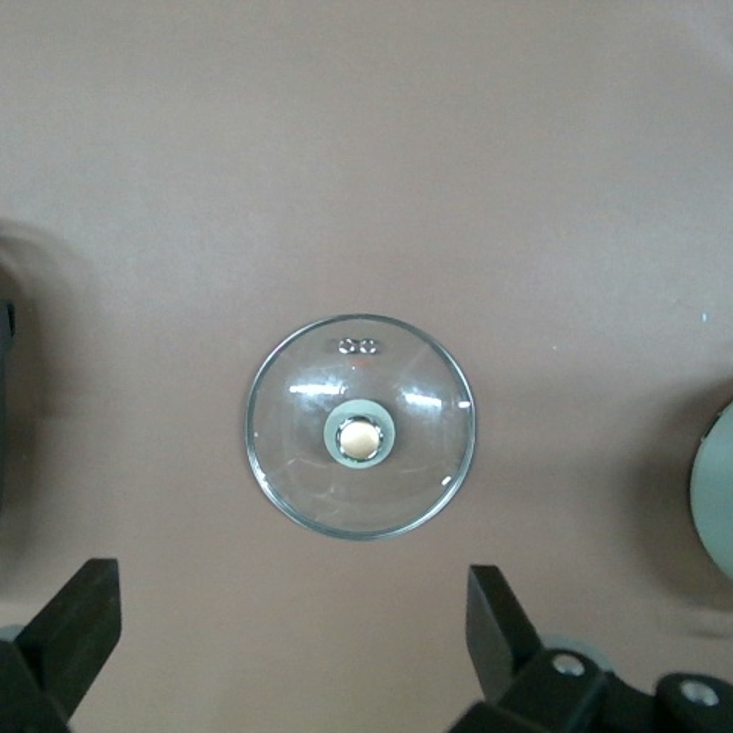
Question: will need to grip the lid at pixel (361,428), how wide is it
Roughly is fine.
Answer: 24 cm

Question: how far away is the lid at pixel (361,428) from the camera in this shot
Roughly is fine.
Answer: 57 cm

